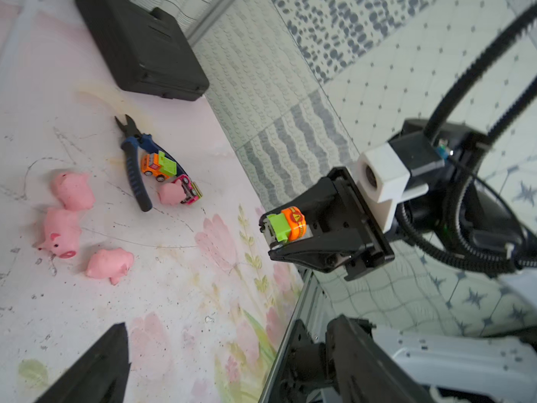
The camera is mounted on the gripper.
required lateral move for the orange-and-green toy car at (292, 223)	Right
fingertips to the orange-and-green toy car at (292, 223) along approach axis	13.3 centimeters
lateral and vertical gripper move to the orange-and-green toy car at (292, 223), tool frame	Right 5.4 centimeters, down 4.0 centimeters
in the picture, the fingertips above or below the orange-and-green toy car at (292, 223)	Below
